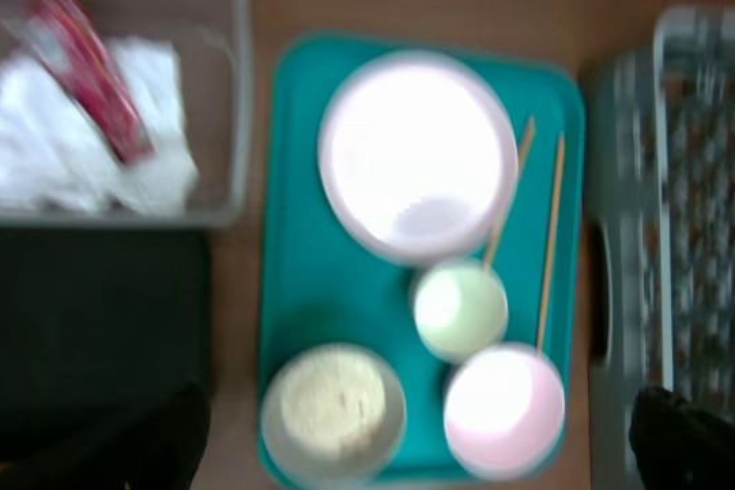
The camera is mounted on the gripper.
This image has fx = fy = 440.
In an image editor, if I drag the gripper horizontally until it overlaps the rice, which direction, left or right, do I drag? Left.
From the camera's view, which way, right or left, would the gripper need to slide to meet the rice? Left.
